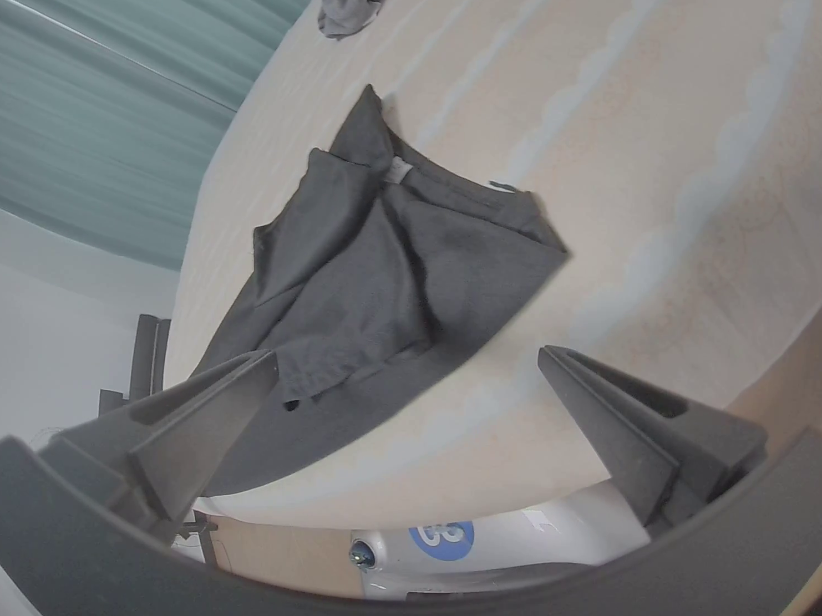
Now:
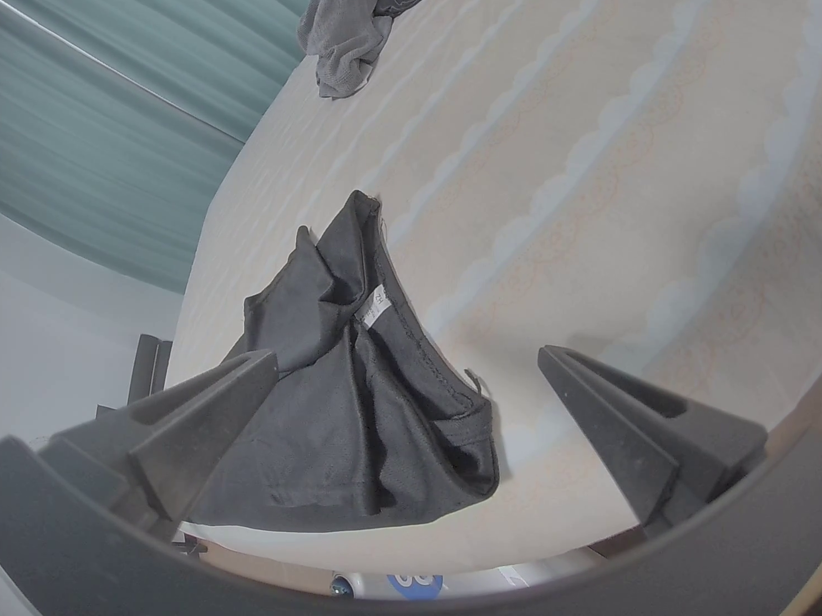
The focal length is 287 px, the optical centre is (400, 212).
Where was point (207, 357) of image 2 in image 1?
[208, 317]
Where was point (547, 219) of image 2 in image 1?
[597, 83]
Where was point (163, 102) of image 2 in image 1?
[153, 73]
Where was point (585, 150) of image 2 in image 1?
[624, 25]
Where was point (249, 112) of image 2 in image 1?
[241, 80]
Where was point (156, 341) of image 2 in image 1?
[155, 320]
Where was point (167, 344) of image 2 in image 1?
[166, 321]
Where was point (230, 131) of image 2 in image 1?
[223, 101]
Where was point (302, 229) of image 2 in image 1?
[313, 151]
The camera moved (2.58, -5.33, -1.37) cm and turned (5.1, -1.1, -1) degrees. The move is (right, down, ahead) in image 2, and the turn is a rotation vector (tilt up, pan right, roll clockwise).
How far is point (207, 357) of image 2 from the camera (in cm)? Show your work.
In image 1: (208, 317)
Lens distortion: too large to triangulate
Depth by eye ≈ 44.5 cm
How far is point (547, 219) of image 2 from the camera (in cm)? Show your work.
In image 1: (597, 83)
Lens distortion: too large to triangulate
Depth by eye ≈ 13.1 cm
